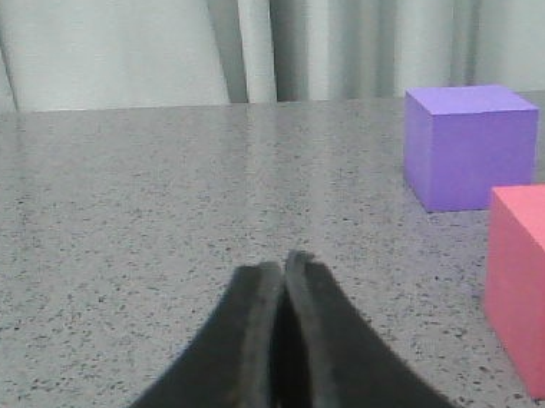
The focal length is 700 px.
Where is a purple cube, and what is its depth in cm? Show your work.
Location: (471, 135)
Endpoints: (405, 147), (534, 147)
Apparent size = 534 - 405 = 129 px
Real size ≈ 7.9 cm
Distance = focal length · real size / apparent size = 700 · 7.9 / 129 = 42.9 cm
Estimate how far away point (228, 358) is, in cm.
8.1
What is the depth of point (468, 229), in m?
0.384
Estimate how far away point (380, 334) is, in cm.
29.1
